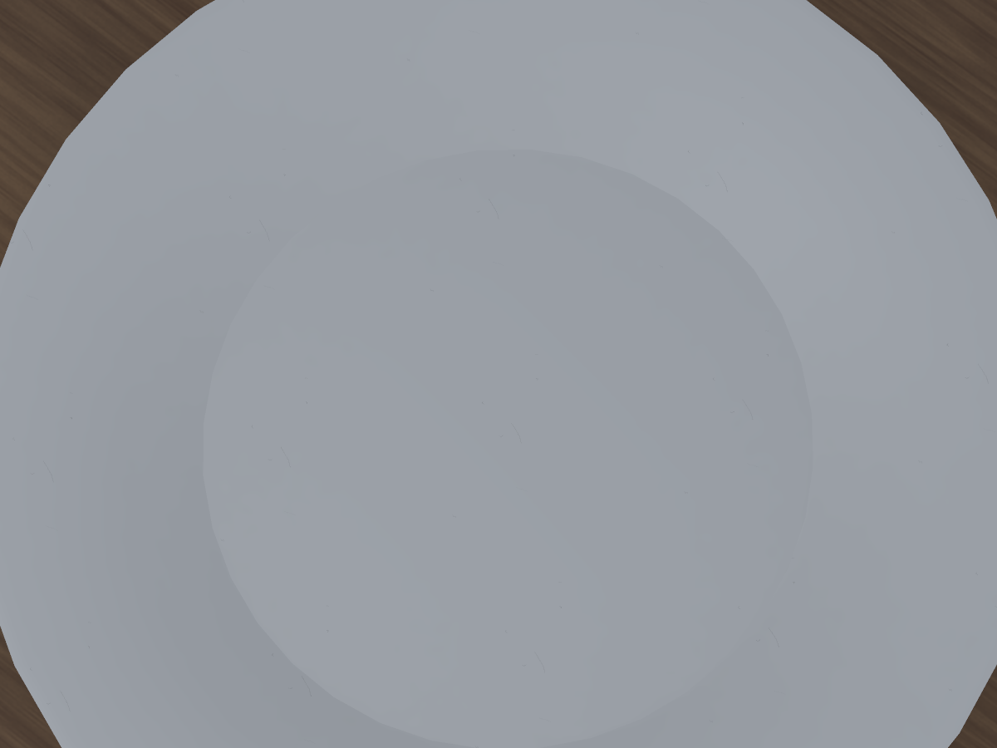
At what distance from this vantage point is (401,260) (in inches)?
40.04

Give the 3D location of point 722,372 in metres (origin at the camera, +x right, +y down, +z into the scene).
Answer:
(0.049, 0.000, 1.010)

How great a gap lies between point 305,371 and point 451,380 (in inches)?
1.27

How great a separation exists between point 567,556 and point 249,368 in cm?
8.2

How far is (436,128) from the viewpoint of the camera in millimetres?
1021

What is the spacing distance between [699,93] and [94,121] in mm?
133

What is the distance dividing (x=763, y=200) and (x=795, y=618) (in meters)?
0.093

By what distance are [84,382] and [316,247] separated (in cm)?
6.0

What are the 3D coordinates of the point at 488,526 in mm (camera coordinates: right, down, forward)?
(-2, 33, 1004)

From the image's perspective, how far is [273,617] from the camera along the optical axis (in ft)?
3.286

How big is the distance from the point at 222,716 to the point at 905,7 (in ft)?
0.722

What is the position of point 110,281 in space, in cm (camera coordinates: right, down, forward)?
(-8.5, -2.0, 100.9)

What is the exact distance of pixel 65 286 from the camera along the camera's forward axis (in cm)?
100.6

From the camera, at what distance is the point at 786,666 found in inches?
39.06

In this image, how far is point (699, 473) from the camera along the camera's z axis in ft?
3.298

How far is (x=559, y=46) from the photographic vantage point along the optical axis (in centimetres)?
101.8

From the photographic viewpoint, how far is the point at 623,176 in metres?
1.019

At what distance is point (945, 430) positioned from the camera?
3.268 ft
